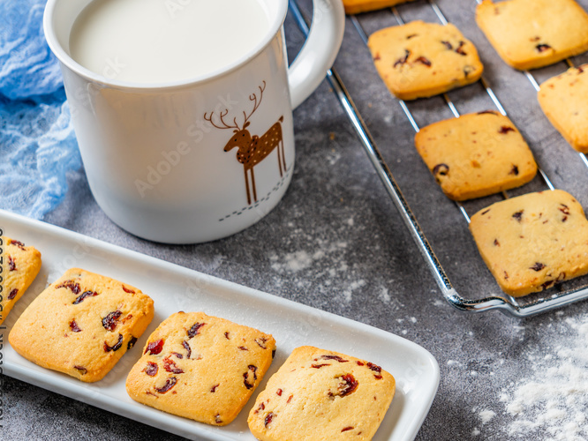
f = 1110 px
What depth would a depth sensor at the camera report for the square shortbread cookie at (x=200, y=368)? About 40.6 centimeters.
the point at (x=149, y=284) vs the point at (x=398, y=68), which is further away The point at (x=398, y=68).
How far is the square shortbread cookie at (x=200, y=368) from the point at (x=510, y=228)? About 13.9 centimeters.
How far does the point at (x=510, y=228) lie from the point of view of this shot? About 45.9 centimeters.
please estimate depth for the point at (x=414, y=266) About 46.8 centimeters.
Between the point at (x=149, y=284) and the point at (x=414, y=266), what's the distance? About 10.9 centimeters.
